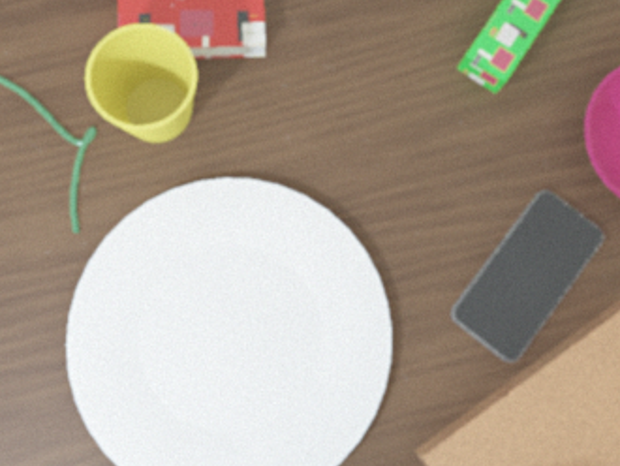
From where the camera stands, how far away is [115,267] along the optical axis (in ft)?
2.454

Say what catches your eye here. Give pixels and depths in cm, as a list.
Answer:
- box [585,457]: 71.8 cm
- phone [527,275]: 76.6 cm
- plate [228,342]: 75.3 cm

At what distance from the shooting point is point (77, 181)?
2.506ft

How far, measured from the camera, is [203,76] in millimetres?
784

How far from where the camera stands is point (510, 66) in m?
0.756

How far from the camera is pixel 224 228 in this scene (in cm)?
76.0

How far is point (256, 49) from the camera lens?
30.51 inches

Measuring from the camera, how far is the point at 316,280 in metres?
0.760
